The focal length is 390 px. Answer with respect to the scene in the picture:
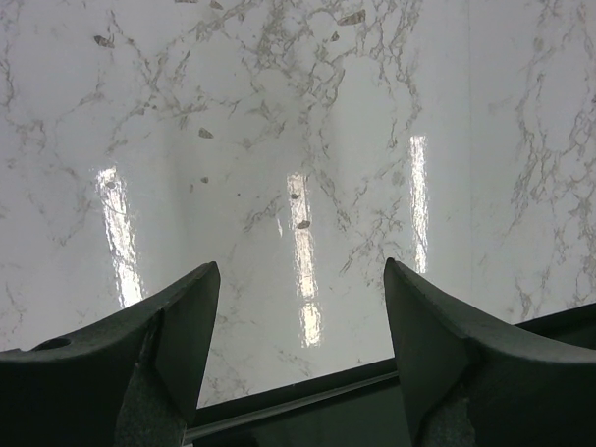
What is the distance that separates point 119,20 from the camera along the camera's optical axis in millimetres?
255

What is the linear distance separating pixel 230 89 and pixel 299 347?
21.7cm

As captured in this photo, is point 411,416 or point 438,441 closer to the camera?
point 438,441

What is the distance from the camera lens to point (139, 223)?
0.278 metres

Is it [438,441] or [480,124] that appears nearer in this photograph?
[438,441]

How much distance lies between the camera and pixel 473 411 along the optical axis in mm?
71

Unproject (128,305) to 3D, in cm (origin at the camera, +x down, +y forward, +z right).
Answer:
(6.0, 28.4, -12.5)

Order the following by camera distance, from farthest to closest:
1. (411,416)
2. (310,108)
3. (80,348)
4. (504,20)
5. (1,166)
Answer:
(504,20)
(310,108)
(1,166)
(411,416)
(80,348)

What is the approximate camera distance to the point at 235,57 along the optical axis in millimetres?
280

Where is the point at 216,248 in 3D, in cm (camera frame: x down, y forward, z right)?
(1.9, 29.7, -6.3)

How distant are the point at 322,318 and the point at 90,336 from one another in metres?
0.269

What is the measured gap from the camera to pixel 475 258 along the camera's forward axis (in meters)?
0.374

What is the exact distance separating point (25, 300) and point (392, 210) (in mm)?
287

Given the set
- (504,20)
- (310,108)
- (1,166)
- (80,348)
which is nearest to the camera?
(80,348)

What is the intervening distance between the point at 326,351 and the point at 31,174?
262 mm

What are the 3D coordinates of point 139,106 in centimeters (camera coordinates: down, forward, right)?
(-8.1, 26.7, -10.9)

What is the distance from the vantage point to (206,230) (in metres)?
0.293

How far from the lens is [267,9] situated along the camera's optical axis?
0.925 ft

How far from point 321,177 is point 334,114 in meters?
0.051

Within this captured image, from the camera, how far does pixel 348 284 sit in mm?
336

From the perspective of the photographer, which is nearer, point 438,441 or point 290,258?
point 438,441

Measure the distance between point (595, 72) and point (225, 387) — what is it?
471mm

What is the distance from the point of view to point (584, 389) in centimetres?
4.6
